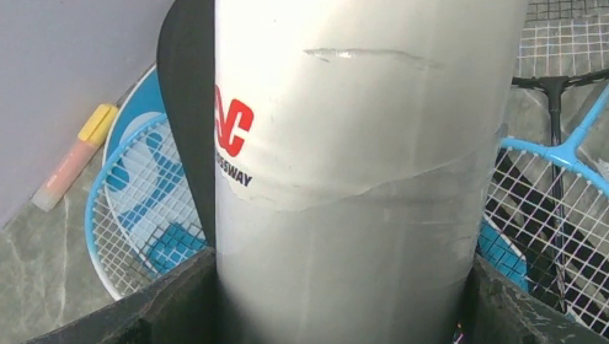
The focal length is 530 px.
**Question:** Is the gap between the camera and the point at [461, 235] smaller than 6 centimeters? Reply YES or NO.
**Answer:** NO

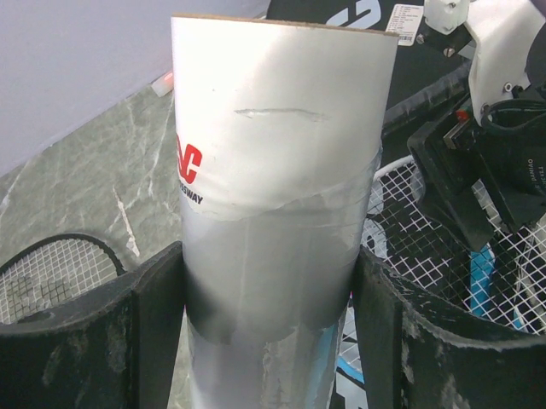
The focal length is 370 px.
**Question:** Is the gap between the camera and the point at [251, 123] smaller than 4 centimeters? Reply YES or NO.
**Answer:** NO

